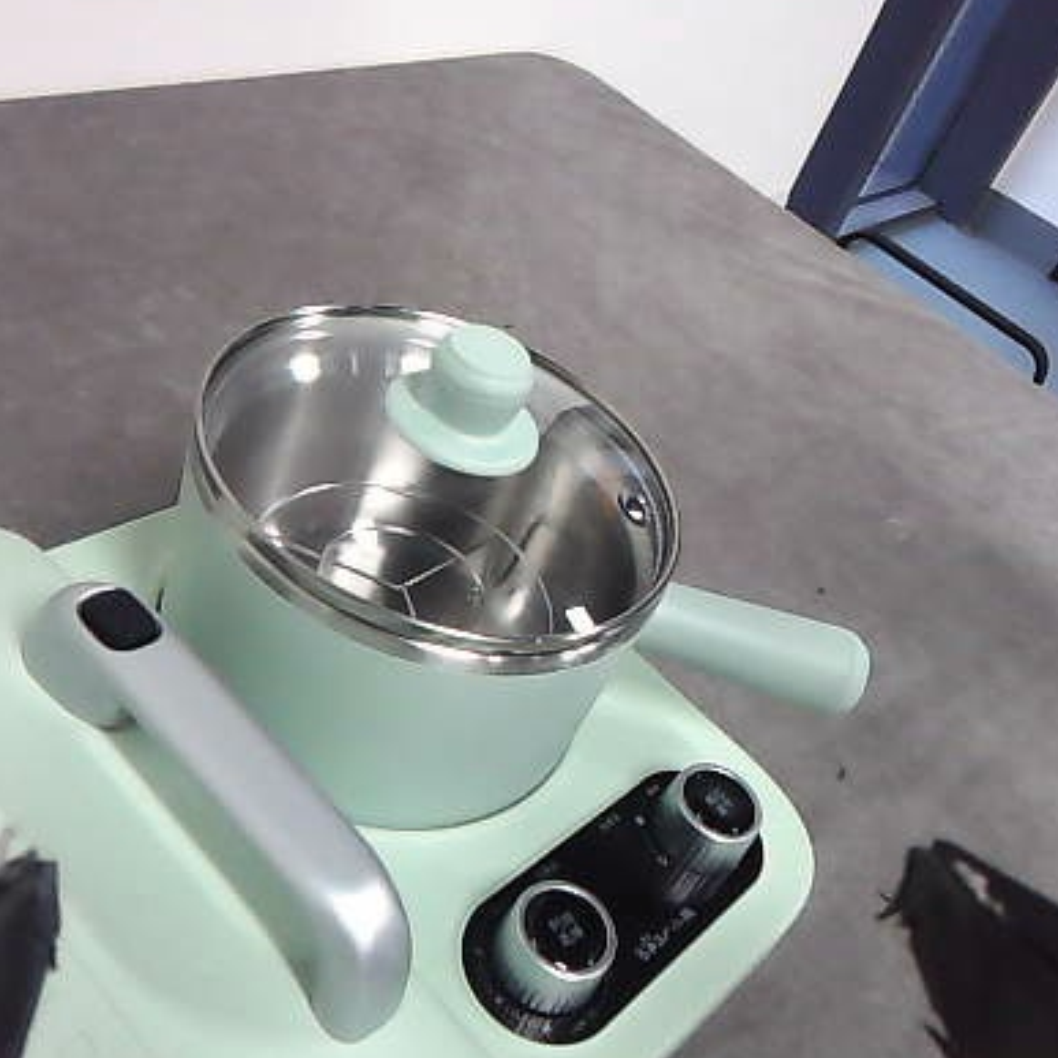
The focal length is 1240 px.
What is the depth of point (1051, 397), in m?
0.910
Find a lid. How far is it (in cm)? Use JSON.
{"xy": [509, 539], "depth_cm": 38.7}
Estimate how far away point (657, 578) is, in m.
0.376
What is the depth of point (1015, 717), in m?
0.632
